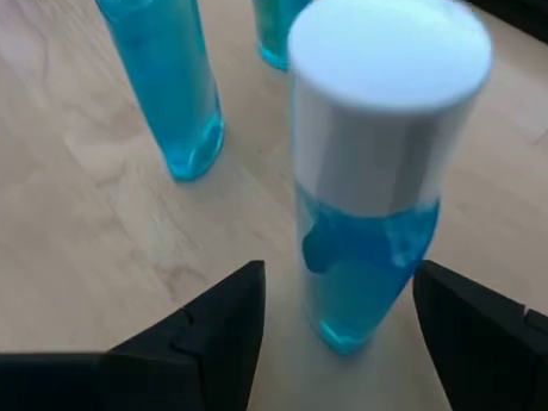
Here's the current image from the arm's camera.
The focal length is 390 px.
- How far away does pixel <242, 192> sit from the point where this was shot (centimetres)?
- Looks like 14.7 cm.
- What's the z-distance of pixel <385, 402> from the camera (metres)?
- Depth: 0.104 m.
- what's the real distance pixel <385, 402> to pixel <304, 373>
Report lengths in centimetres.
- ~2.4 cm
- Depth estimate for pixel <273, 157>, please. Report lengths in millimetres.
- Its depth is about 155 mm.
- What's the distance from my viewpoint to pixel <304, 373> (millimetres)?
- Its depth is about 110 mm.
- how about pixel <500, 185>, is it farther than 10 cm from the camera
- Yes.
